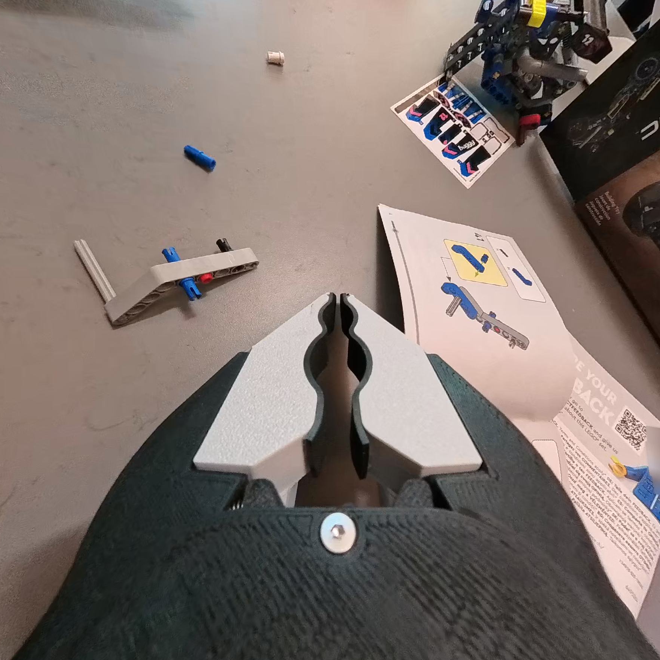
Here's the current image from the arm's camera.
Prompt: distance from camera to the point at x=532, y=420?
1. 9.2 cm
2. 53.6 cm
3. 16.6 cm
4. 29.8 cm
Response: 3

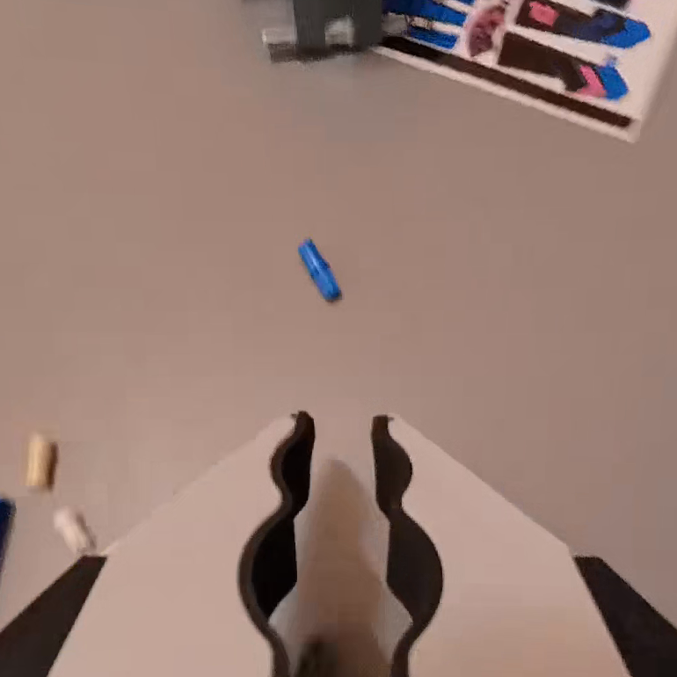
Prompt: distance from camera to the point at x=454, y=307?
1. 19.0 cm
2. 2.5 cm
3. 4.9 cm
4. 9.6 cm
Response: 1

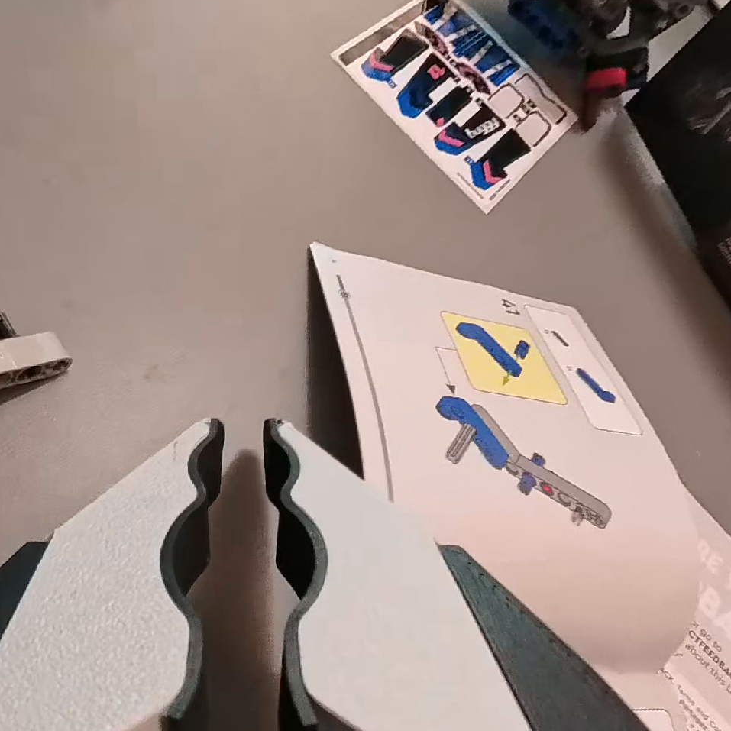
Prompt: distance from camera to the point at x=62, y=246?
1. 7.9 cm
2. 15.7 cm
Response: 2

